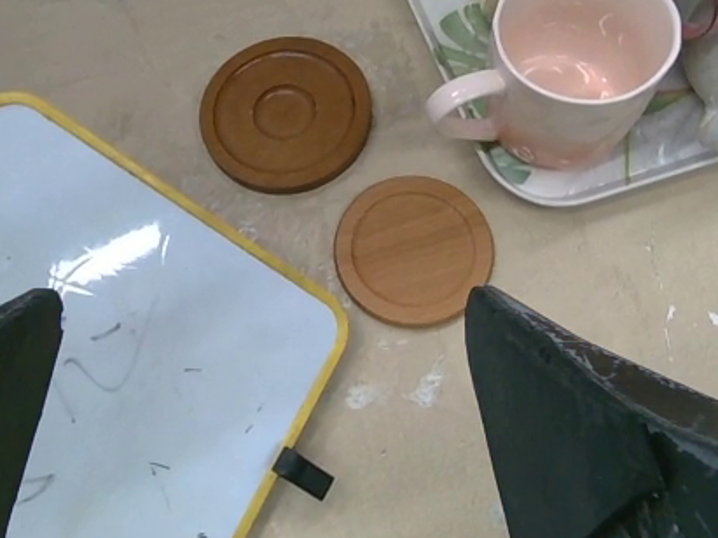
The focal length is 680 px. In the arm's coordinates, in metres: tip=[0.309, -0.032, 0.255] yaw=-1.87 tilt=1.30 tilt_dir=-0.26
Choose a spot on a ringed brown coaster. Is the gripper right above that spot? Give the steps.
Ringed brown coaster: at (287, 103)
Where the gripper would land: (344, 435)
Gap right in the picture ≈ -0.029 m
Gap up in the picture ≈ 0.200 m
Picture right, in the arm's axes = (cos(yaw), sin(yaw)) = (cos(-1.87), sin(-1.87)) = (-0.295, -0.956)
Picture up, in the arm's axes = (-sin(yaw), cos(yaw)) = (0.956, -0.295)
Move = gap right · picture right + gap up · picture up = -0.029 · (-0.295, -0.956) + 0.200 · (0.956, -0.295) = (0.200, -0.031) m
Goal = tip + move = (0.309, -0.032) + (0.200, -0.031) = (0.509, -0.063) m
Length of the move = √(0.200² + (-0.031)²) = 0.202 m
Lined up (within 0.02 m)? 0.202 ≥ 0.02, so no
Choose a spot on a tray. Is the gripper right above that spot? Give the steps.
Tray: at (661, 149)
Where the gripper would land: (344, 435)
Gap right in the picture ≈ 0.192 m
Gap up in the picture ≈ 0.154 m
Picture right, in the arm's axes = (cos(yaw), sin(yaw)) = (cos(-1.87), sin(-1.87)) = (-0.295, -0.956)
Picture up, in the arm's axes = (-sin(yaw), cos(yaw)) = (0.956, -0.295)
Move = gap right · picture right + gap up · picture up = 0.192 · (-0.295, -0.956) + 0.154 · (0.956, -0.295) = (0.091, -0.229) m
Goal = tip + move = (0.309, -0.032) + (0.091, -0.229) = (0.400, -0.261) m
Length of the move = √(0.091² + (-0.229)²) = 0.246 m
Lined up (within 0.02 m)? 0.246 ≥ 0.02, so no
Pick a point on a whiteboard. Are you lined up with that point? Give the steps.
Whiteboard: at (198, 357)
Where the gripper would land: (344, 435)
Gap right in the picture ≈ -0.064 m
Gap up in the picture ≈ 0.029 m
Picture right, in the arm's axes = (cos(yaw), sin(yaw)) = (cos(-1.87), sin(-1.87)) = (-0.295, -0.956)
Picture up, in the arm's axes = (-sin(yaw), cos(yaw)) = (0.956, -0.295)
Move = gap right · picture right + gap up · picture up = -0.064 · (-0.295, -0.956) + 0.029 · (0.956, -0.295) = (0.047, 0.053) m
Goal = tip + move = (0.309, -0.032) + (0.047, 0.053) = (0.356, 0.021) m
Length of the move = √(0.047² + 0.053²) = 0.071 m
Lined up (within 0.02 m)? 0.071 ≥ 0.02, so no
